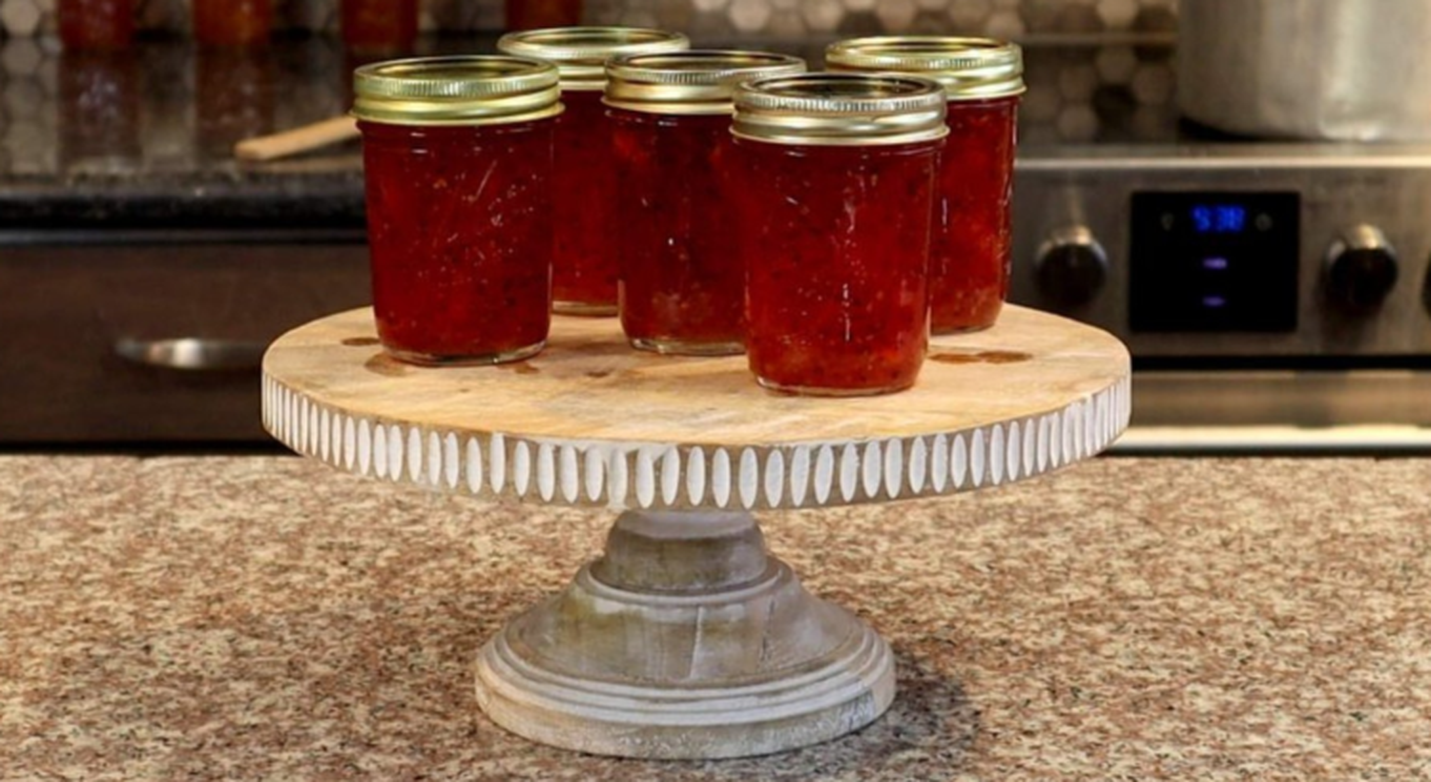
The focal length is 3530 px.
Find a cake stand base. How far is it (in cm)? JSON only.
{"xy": [684, 653], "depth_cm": 118.0}
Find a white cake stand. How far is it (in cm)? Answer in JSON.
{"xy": [691, 506], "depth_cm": 110.1}
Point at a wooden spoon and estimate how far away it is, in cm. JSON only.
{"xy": [296, 140], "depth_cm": 213.4}
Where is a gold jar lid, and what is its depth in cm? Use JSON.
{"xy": [840, 109], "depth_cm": 114.8}
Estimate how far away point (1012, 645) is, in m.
1.277
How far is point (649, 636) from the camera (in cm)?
118.5
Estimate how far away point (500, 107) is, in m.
1.199
